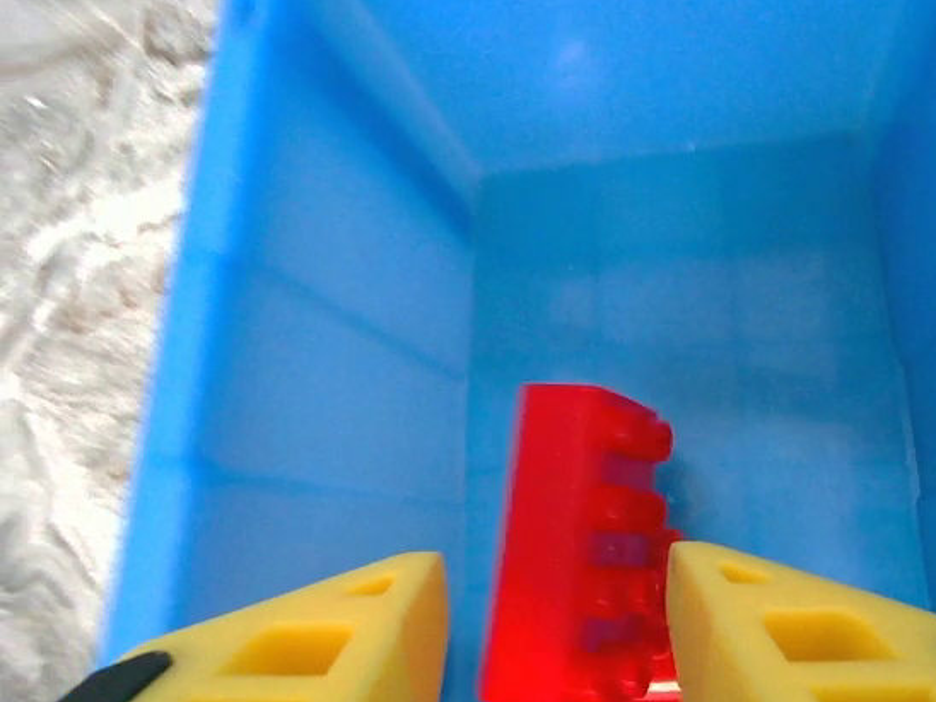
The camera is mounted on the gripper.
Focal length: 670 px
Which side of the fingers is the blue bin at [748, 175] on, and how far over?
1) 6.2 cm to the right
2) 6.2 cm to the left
1
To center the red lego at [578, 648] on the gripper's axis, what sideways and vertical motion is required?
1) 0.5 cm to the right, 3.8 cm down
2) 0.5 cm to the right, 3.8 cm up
1
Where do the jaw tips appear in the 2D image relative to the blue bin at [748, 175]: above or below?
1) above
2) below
2
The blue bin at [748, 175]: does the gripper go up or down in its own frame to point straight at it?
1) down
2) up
2
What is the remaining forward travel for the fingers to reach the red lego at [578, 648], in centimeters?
1.9 cm
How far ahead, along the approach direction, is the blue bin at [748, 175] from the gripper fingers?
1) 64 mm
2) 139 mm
2
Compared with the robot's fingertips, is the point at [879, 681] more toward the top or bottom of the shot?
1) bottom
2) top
1
